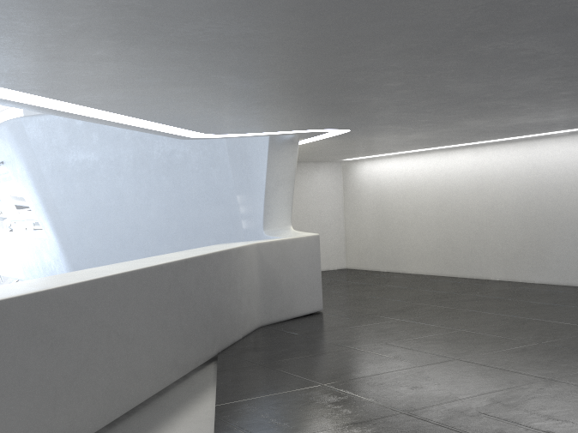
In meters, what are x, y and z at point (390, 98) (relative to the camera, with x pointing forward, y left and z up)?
(11.28, -1.51, 1.76)

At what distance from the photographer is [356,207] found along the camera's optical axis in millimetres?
26721

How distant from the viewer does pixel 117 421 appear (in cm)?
915

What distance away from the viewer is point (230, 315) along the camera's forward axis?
1328cm

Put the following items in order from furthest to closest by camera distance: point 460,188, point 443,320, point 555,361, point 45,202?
point 45,202 → point 460,188 → point 443,320 → point 555,361

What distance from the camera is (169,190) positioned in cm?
2214

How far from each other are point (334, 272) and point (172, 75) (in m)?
18.7

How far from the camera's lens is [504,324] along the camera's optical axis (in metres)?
13.9

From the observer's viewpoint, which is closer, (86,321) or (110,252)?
(86,321)

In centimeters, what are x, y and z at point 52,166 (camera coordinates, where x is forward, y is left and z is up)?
(2493, 769, 162)

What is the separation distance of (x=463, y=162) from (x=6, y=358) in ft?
56.7

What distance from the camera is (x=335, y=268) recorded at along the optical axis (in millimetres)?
27181

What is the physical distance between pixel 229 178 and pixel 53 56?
46.3ft

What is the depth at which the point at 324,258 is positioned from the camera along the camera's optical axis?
2693 cm

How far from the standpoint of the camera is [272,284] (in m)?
15.4

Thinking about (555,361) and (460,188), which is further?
(460,188)

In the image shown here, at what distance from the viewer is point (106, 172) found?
23.6 meters

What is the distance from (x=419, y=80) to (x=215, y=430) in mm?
5003

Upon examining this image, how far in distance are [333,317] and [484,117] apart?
507 cm

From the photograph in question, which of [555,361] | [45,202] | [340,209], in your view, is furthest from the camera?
[340,209]

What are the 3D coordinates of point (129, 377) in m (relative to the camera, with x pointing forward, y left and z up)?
(9.33, 1.94, -1.97)

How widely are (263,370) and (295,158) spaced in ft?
24.3
